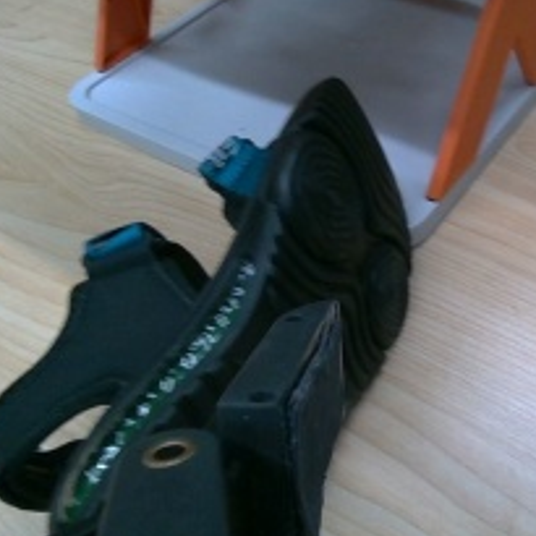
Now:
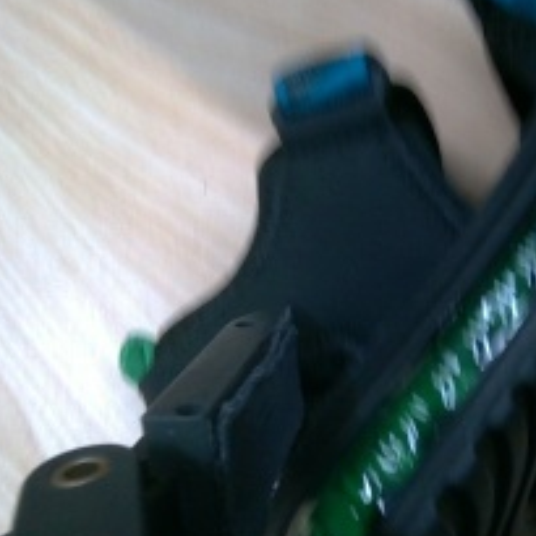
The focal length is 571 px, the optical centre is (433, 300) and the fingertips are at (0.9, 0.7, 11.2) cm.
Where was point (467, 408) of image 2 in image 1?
[176, 390]
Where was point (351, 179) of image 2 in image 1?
[131, 287]
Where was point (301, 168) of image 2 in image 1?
[98, 286]
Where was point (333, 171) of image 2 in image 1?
[121, 285]
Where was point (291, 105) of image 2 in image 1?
[93, 252]
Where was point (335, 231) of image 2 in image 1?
[121, 317]
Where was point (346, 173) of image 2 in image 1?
[128, 285]
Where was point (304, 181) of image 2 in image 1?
[98, 293]
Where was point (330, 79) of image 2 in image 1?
[118, 237]
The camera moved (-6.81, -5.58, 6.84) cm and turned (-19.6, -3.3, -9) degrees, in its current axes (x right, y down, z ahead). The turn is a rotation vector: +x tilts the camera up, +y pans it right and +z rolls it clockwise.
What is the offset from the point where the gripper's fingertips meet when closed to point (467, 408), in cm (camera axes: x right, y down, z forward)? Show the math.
In image 1: (176, 390)
Lens distortion: small
Corrected for the turn = (176, 390) rotated by (19.6, 3.3, 9) degrees = (215, 155)
Disparity in y = 155 - 408 = -253 px
Pixels from centre = 155 - 300 = -145 px
Depth = (focal length · move down - pixels from centre · move ahead) / disparity = (571 · (-5.58) - (-145) · 6.84) / (-253) = (-3186.18 - (-991.8)) / (-253) = -2194.38 / (-253) = 8.7 cm
Right of the camera = (x - centre x) · depth / focal length = (467 - 433) · 8.7 / 571 = 0.5 cm
Down from the camera = (y - centre y) · depth / focal length = (408 - 300) · 8.7 / 571 = 1.6 cm
From the fingertips = (right, down, depth) - fingertips = (0.5, 1.6, 8.7) - (0.9, 0.7, 11.2) = (-0.4, 0.9, -2.5) cm
Would closing now pinch that exact spot? maybe
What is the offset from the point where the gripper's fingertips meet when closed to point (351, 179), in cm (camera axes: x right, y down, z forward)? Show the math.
In image 1: (131, 287)
Lens distortion: small
Corrected for the turn = (131, 287) rotated by (19.6, 3.3, 9) degrees = (171, 37)
Disparity in x = 171 - 351 = -180 px
Pixels from centre = 171 - 433 = -262 px
Depth = (focal length · move right - pixels from centre · move ahead) / disparity = (571 · (-6.81) - (-262) · 6.84) / (-180) = (-3888.51 - (-1792.08)) / (-180) = -2096.43 / (-180) = 11.6 cm
Right of the camera = (x - centre x) · depth / focal length = (351 - 433) · 11.6 / 571 = -1.7 cm
Down from the camera = (y - centre y) · depth / focal length = (179 - 300) · 11.6 / 571 = -2.5 cm
From the fingertips = (right, down, depth) - fingertips = (-1.7, -2.5, 11.6) - (0.9, 0.7, 11.2) = (-2.6, -3.2, 0.4) cm
Would closing now pinch that exact spot? no
